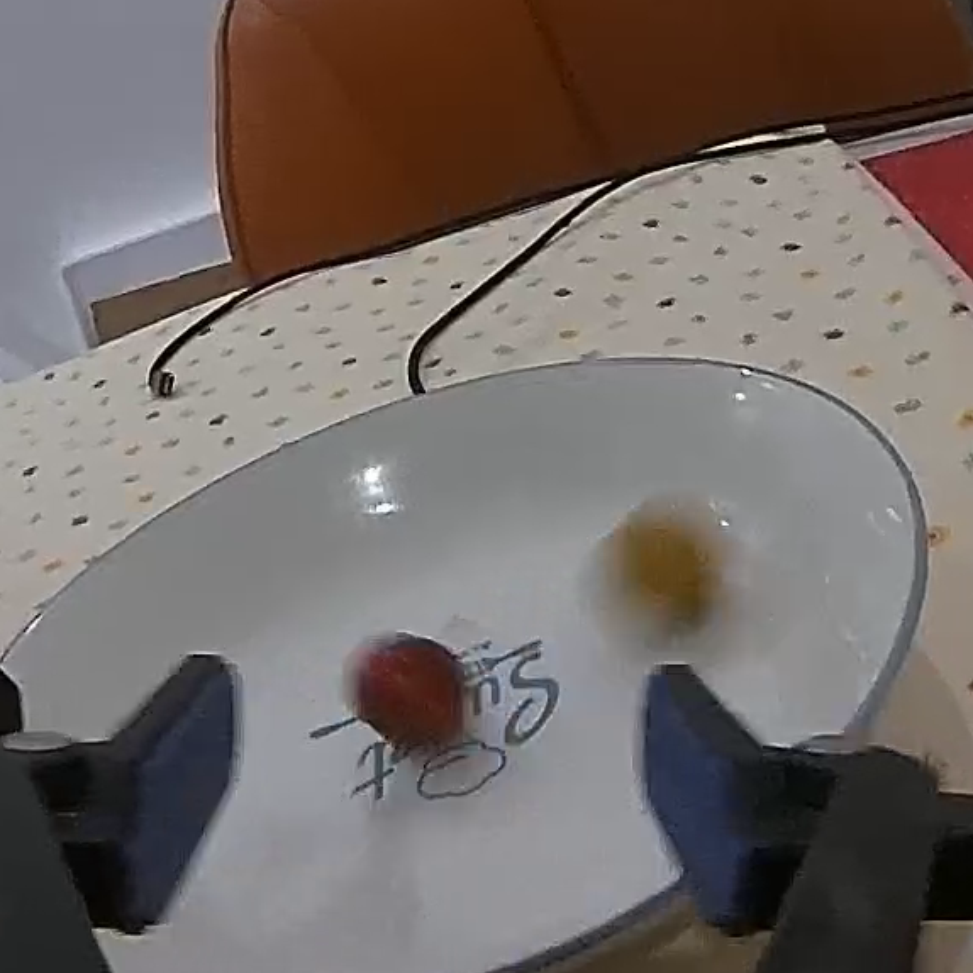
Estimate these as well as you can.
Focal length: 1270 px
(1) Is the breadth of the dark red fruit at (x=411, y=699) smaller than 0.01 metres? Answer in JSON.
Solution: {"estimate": false}
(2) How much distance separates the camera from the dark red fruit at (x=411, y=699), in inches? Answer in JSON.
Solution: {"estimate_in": 9.9}
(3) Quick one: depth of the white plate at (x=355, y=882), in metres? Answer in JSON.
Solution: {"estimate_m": 0.230}
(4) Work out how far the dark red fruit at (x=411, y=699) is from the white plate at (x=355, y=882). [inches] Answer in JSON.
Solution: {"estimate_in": 1.6}
